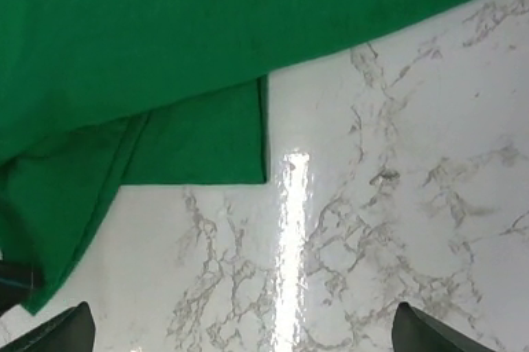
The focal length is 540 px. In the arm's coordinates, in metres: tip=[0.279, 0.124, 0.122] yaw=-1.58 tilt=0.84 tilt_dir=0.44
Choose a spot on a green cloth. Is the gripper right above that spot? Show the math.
Green cloth: at (32, 65)
Where the gripper would land: (349, 262)
Error right in the image ≈ -0.187 m
Error up in the image ≈ 0.106 m
Image right, in the arm's axes = (cos(yaw), sin(yaw)) = (cos(-1.58), sin(-1.58)) = (-0.009, -1.000)
Image up, in the arm's axes = (-sin(yaw), cos(yaw)) = (1.000, -0.009)
Move = error right · image right + error up · image up = -0.187 · (-0.009, -1.000) + 0.106 · (1.000, -0.009) = (0.108, 0.186) m
Goal = tip + move = (0.279, 0.124) + (0.108, 0.186) = (0.387, 0.310) m
Distance to move = √(0.108² + 0.186²) = 0.215 m
Lined up (within 0.02 m)? 0.215 ≥ 0.02, so no
